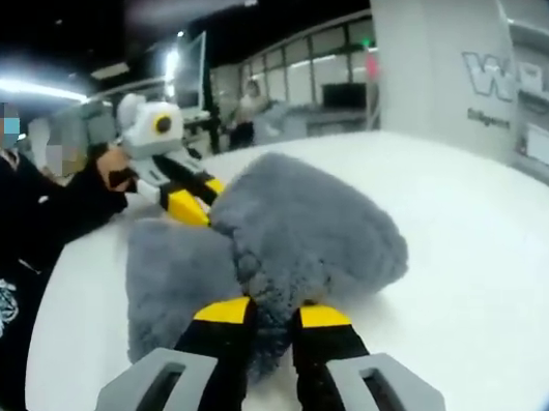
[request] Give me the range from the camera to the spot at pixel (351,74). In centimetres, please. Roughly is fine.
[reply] around 325 centimetres
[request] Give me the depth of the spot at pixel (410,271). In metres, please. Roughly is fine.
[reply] around 0.18 metres
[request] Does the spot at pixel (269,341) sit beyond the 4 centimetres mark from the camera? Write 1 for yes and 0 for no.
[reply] 1
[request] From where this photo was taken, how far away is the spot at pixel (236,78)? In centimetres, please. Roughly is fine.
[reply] around 544 centimetres
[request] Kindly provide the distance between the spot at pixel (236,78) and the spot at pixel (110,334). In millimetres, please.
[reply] around 6569 millimetres
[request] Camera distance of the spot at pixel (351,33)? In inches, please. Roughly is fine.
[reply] around 109 inches
